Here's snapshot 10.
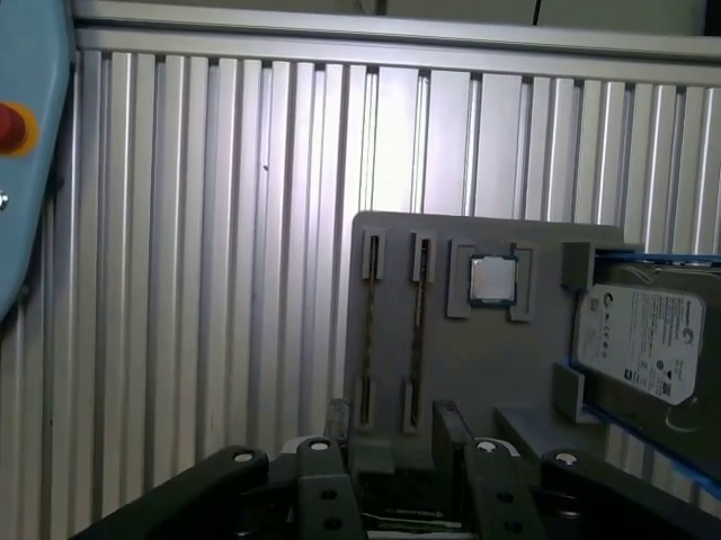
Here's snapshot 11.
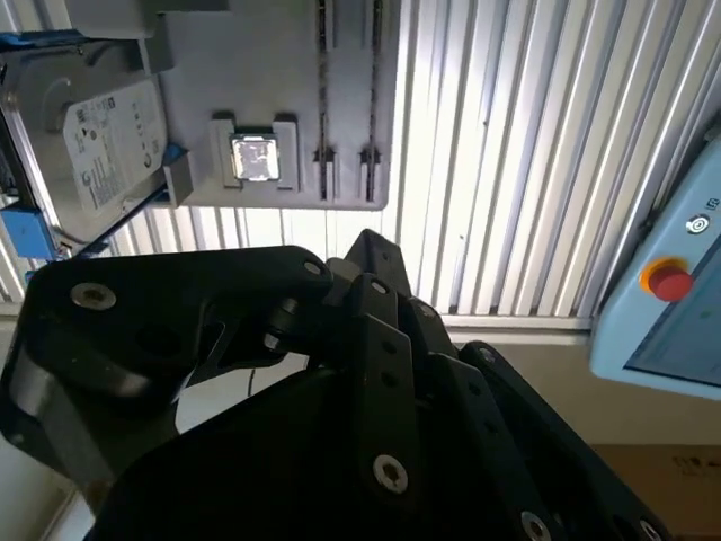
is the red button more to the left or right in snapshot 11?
right
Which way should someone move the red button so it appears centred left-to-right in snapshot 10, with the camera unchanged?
right
